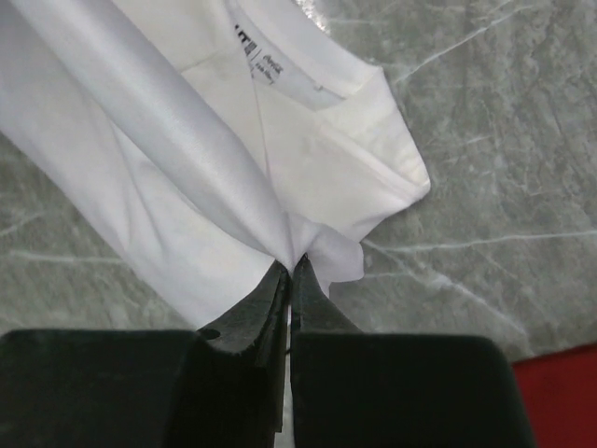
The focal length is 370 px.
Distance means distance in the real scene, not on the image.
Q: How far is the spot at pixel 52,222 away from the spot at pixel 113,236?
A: 12.4 centimetres.
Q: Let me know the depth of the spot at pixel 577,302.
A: 27.2 centimetres.
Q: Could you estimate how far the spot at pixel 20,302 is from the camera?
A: 31.6 centimetres.
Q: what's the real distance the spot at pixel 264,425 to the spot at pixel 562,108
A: 28.1 centimetres.
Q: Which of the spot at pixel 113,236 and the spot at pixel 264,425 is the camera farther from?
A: The spot at pixel 113,236.
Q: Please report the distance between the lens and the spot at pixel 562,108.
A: 24.8 centimetres.
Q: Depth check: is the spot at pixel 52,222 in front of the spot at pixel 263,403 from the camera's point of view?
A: Nope.
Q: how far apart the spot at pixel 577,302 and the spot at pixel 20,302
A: 45.5 centimetres.
